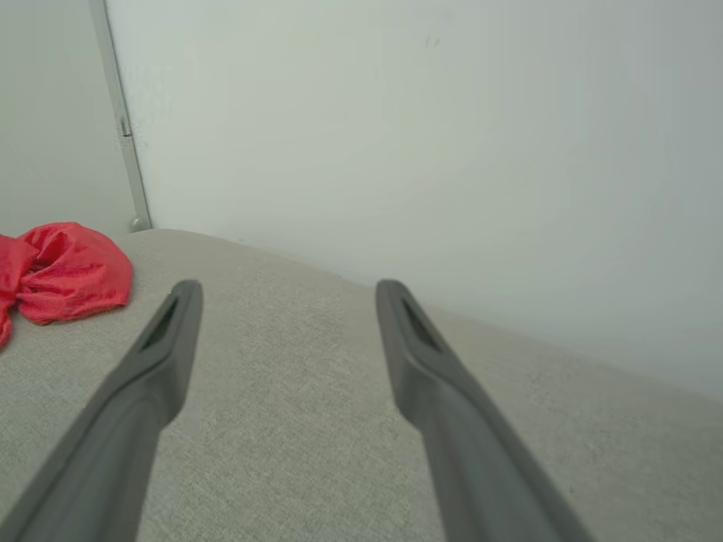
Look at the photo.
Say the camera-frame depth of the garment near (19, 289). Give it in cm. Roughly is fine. 40 cm.
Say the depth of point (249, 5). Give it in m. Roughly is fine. 0.63 m.
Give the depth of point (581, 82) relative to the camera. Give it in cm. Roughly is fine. 49 cm.
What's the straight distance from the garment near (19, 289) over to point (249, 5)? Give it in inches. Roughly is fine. 20 in.
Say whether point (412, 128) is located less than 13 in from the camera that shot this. No.
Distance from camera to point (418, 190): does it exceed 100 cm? No.
